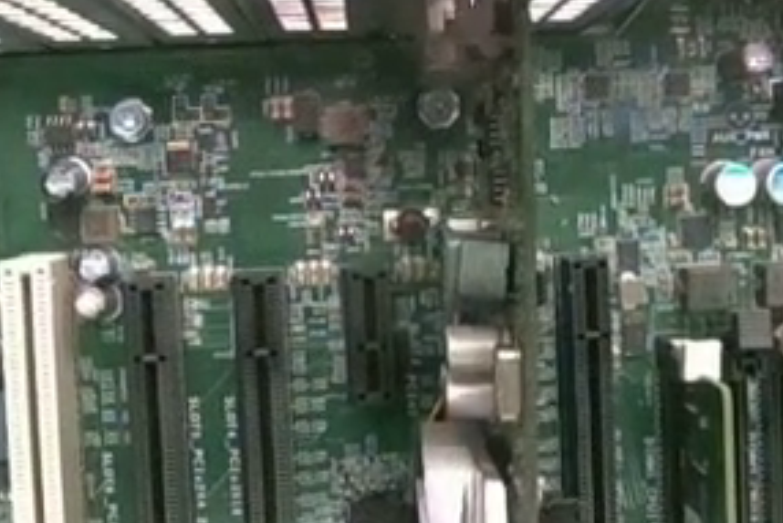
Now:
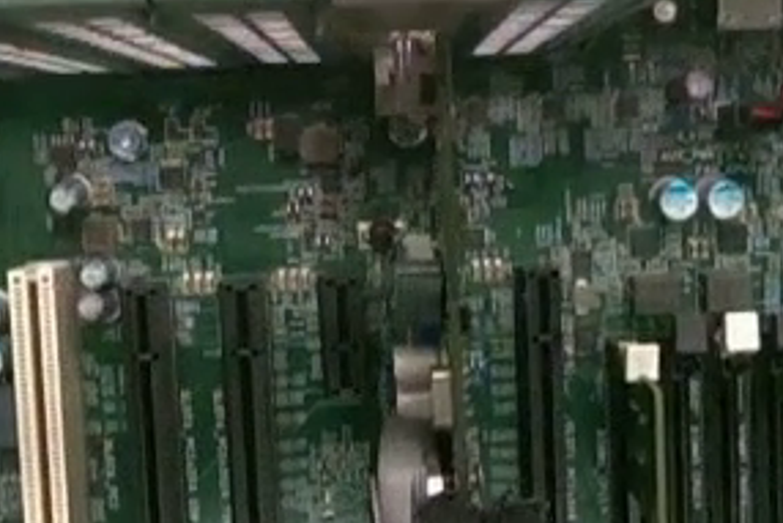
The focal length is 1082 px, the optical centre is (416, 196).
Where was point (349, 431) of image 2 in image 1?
[373, 441]
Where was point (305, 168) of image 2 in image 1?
[327, 151]
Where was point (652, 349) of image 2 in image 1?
[713, 345]
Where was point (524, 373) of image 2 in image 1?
[568, 375]
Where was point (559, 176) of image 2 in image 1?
[603, 160]
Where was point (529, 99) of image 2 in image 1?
[570, 76]
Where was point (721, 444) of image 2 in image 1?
out of view
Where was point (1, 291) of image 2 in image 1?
out of view
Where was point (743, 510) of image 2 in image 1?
out of view
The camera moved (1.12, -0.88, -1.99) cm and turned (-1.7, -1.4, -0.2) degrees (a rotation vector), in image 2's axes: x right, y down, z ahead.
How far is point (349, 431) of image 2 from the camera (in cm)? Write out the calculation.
In image 1: (373, 441)
Lens distortion: small
Corrected for the turn = (373, 441) rotated by (1.7, 1.4, 0.2) degrees = (399, 407)
Disparity in x = 399 − 349 = 50 px
Pixels from centre = 399 − 416 = -17 px
Depth = (focal length × move right − pixels from centre × move ahead) / disparity = (1082 × 1.12 − (-17) × (-1.99)) / 50 = (1211.84 − 33.83) / 50 = 1178.01 / 50 = 23.6 cm
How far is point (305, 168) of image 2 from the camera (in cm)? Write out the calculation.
In image 1: (327, 151)
Lens distortion: small
Corrected for the turn = (327, 151) rotated by (1.7, 1.4, 0.2) degrees = (354, 119)
Disparity in x = 354 − 305 = 49 px
Pixels from centre = 354 − 416 = -62 px
Depth = (focal length × move right − pixels from centre × move ahead) / disparity = (1082 × 1.12 − (-62) × (-1.99)) / 49 = (1211.84 − 123.38) / 49 = 1088.46 / 49 = 22.2 cm
